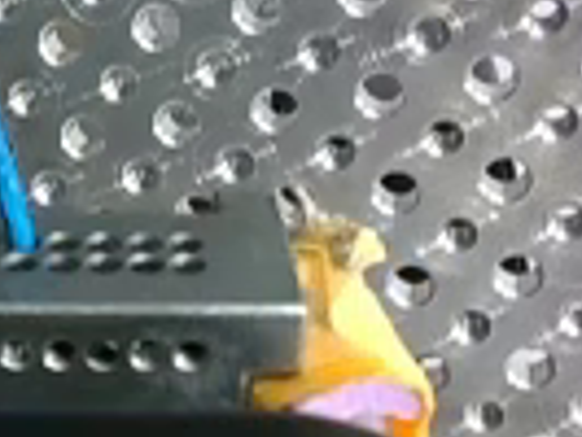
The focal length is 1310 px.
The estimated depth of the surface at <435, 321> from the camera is 27.4 cm.
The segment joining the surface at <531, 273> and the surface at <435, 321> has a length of 2.1 cm.
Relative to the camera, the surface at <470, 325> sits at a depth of 27.6 cm.
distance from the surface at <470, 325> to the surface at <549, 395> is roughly 2.1 cm
